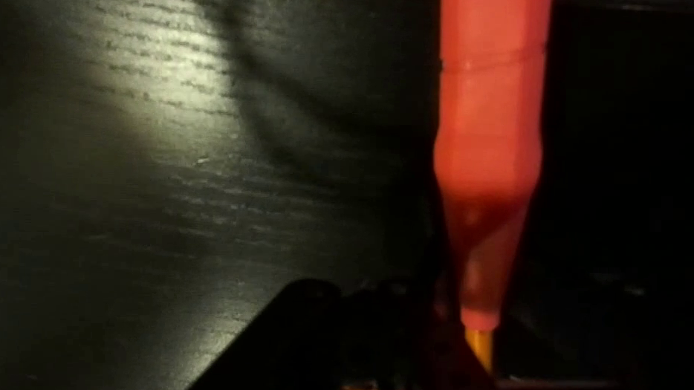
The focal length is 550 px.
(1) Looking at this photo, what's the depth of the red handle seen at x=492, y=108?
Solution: 12.5cm.
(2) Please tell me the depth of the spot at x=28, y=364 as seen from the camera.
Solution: 21.9cm.
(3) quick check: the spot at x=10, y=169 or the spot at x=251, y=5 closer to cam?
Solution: The spot at x=251, y=5.
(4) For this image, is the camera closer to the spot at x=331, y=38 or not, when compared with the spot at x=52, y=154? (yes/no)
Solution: Yes.
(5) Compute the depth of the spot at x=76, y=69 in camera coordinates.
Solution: 16.8cm.
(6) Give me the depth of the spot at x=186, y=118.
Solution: 17.0cm.
